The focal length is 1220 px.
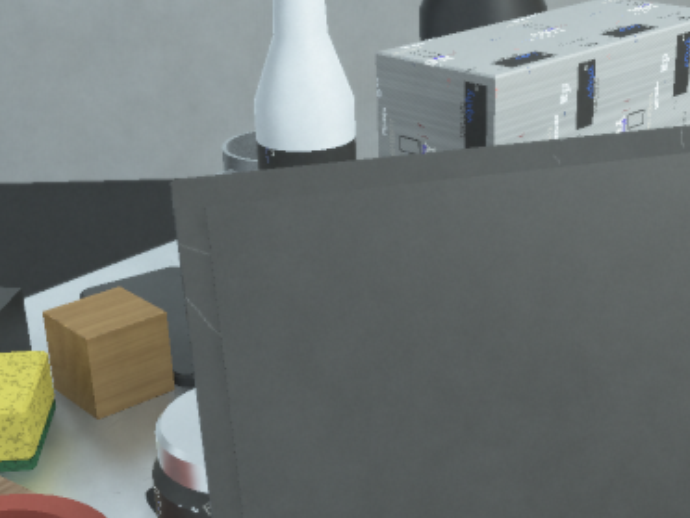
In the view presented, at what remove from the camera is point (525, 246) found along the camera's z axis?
0.39 metres

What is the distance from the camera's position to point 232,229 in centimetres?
36.9

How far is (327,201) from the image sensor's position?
0.37 metres

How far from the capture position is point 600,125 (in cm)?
46.7

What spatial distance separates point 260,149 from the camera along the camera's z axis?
0.73m

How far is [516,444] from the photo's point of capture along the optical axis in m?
0.39

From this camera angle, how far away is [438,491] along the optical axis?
385 millimetres

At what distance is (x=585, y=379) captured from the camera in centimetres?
39.4

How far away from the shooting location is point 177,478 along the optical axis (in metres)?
0.43
